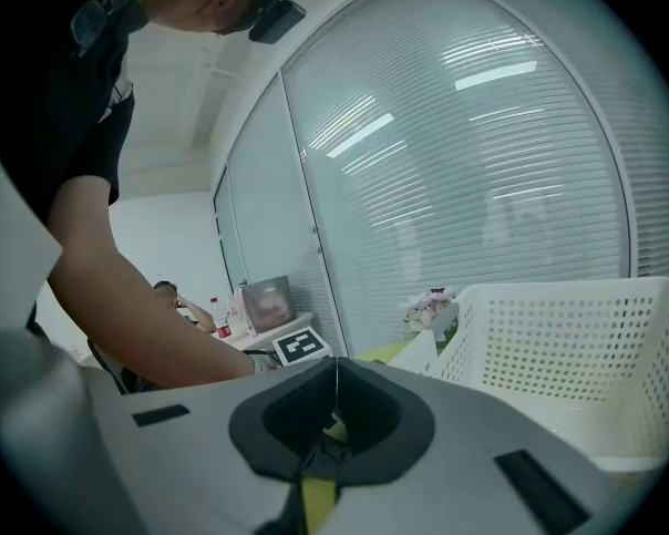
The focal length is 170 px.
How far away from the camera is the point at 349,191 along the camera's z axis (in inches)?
23.81

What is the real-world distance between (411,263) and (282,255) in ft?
2.362

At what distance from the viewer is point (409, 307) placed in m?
0.327

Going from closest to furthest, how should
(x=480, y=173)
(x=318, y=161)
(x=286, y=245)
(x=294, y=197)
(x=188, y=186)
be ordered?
(x=480, y=173), (x=318, y=161), (x=294, y=197), (x=286, y=245), (x=188, y=186)

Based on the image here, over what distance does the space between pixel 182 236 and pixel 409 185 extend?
2552 mm

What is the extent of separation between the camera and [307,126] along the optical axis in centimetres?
66.2

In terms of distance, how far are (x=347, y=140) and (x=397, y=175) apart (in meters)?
0.259

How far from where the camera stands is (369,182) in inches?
21.46

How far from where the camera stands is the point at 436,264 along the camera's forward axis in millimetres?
458

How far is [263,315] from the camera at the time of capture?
0.750 m

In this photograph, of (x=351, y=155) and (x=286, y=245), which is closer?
(x=351, y=155)

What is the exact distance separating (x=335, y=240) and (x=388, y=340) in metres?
0.470

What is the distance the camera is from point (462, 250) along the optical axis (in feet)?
1.320

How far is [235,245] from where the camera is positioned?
5.197 ft

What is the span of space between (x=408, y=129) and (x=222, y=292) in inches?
97.56

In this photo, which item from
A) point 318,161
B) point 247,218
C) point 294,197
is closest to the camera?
point 318,161

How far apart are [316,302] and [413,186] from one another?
67.5cm

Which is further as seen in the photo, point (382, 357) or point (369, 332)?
point (369, 332)

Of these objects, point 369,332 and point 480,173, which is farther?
point 369,332

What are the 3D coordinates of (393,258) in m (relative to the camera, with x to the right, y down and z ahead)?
(0.201, -0.031, 0.549)

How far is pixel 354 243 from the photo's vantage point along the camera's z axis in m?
0.640

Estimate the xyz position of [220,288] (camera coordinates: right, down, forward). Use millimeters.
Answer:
(-1528, 274, 1996)

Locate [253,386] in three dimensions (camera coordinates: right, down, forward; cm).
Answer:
(-4.2, 6.0, 6.9)
